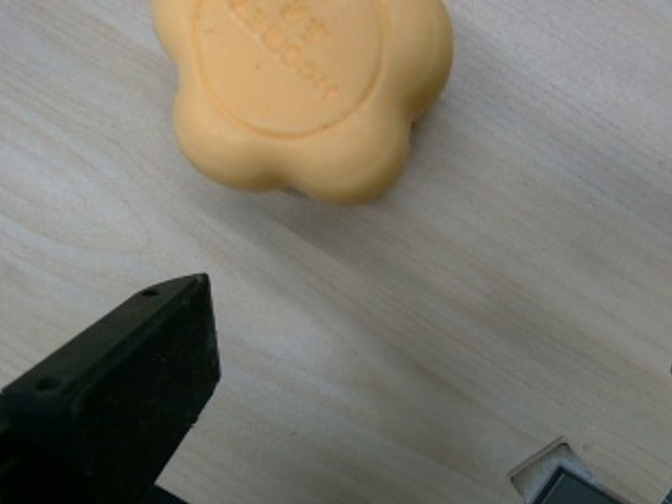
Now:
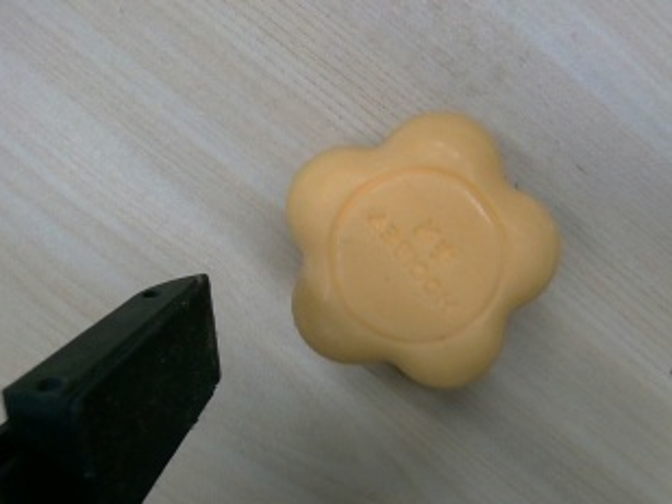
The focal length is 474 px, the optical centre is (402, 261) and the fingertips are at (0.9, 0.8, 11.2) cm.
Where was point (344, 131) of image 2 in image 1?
out of view
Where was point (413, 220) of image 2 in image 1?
[279, 2]
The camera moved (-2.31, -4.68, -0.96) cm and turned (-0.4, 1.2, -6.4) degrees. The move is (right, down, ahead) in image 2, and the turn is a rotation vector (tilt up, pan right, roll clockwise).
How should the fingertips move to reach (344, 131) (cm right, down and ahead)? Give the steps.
Same point in image 1: out of view, so can't triangulate
Depth by eye ≈ 13.4 cm
Right of the camera = (x - centre x) × depth / focal length = (344 - 402) × 13.4 / 474 = -1.6 cm
Down from the camera = (y - centre y) × depth / focal length = (131 - 261) × 13.4 / 474 = -3.7 cm
Offset = (right, down, depth) - fingertips = (-1.6, -3.7, 13.4) - (0.9, 0.8, 11.2) = (-2.5, -4.5, 2.2) cm
Would closing now pinch that exact spot? no
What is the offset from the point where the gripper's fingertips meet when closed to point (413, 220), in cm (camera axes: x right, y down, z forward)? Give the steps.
Same point in image 1: (279, 2)
Lens distortion: small
With the camera's turn undone = (279, 2) rotated by (0.4, -1.2, 6.4) degrees = (298, -16)
Disparity in y = -16 - 220 = -236 px
Pixels from centre = -16 - 261 = -277 px
Depth = (focal length × move down - pixels from centre × move ahead) / disparity = (474 × (-4.68) - (-277) × (-0.96)) / (-236) = (-2218.32 - 265.92) / (-236) = -2484.24 / (-236) = 10.5 cm
Right of the camera = (x - centre x) × depth / focal length = (413 - 402) × 10.5 / 474 = 0.2 cm
Down from the camera = (y - centre y) × depth / focal length = (220 - 261) × 10.5 / 474 = -0.9 cm
Offset = (right, down, depth) - fingertips = (0.2, -0.9, 10.5) - (0.9, 0.8, 11.2) = (-0.7, -1.7, -0.7) cm
Would closing now pinch that exact spot? no
